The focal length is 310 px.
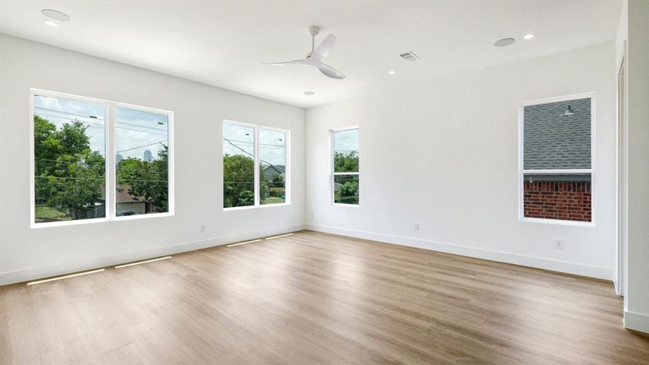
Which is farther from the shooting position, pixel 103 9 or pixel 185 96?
pixel 185 96

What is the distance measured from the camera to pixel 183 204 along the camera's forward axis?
5.25 meters

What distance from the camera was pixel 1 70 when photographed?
11.8ft

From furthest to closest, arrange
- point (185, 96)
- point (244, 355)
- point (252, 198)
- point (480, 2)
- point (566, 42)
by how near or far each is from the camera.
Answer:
point (252, 198), point (185, 96), point (566, 42), point (480, 2), point (244, 355)

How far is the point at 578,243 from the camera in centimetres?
397

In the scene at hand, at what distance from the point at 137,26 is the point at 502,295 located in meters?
4.90

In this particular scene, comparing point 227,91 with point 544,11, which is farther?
point 227,91

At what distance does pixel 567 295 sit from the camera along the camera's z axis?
3268 mm

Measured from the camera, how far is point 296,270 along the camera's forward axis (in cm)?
420

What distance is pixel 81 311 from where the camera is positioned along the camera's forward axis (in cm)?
291

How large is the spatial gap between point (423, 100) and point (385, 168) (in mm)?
1421

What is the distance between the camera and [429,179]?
537cm

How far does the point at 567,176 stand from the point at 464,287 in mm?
2179

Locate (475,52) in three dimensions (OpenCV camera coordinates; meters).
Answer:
(1.99, -1.72, 4.08)

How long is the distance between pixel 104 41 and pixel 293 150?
405 cm

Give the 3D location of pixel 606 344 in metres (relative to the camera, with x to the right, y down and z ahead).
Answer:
(2.09, 1.20, 2.30)

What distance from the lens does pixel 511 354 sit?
2162 millimetres

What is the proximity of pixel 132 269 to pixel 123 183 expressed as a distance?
1334mm

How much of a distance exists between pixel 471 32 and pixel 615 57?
1.81 meters

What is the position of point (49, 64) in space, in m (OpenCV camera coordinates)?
(-3.48, -1.50, 3.93)

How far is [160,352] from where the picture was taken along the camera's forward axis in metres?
2.21

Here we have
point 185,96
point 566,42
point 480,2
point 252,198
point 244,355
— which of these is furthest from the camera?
point 252,198

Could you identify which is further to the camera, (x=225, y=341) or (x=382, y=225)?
(x=382, y=225)
